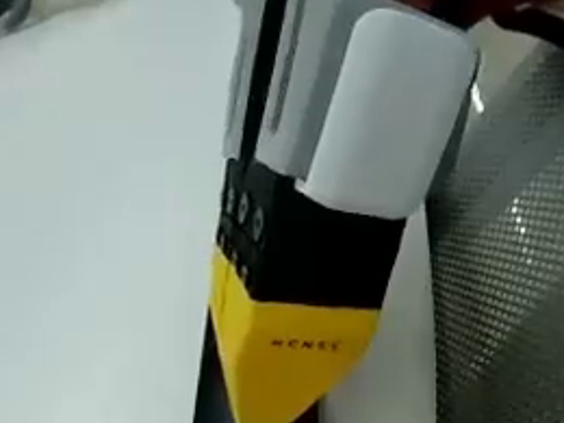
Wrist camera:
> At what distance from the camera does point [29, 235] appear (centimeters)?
~19.6 centimeters
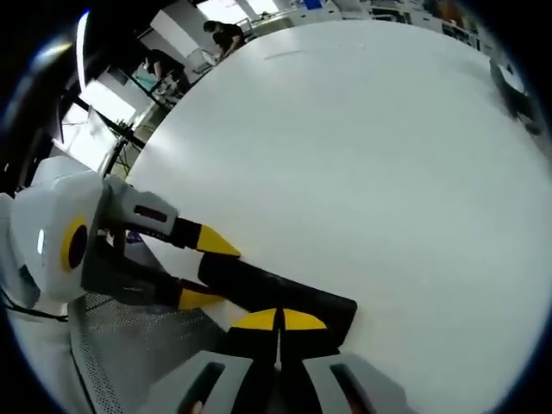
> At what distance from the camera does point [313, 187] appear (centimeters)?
~16.3 centimeters
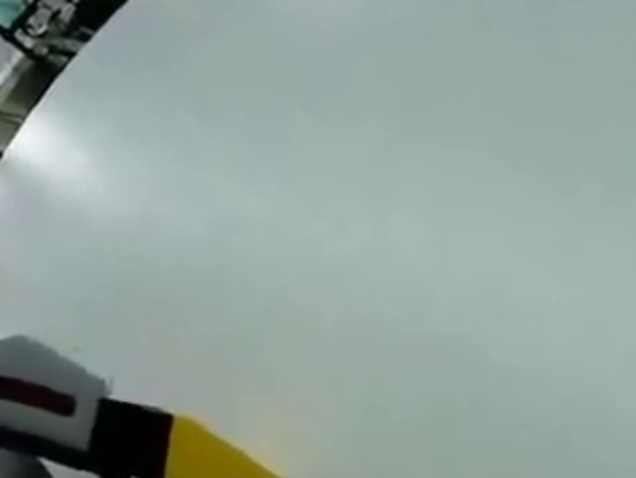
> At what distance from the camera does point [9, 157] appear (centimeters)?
~55.9 centimeters
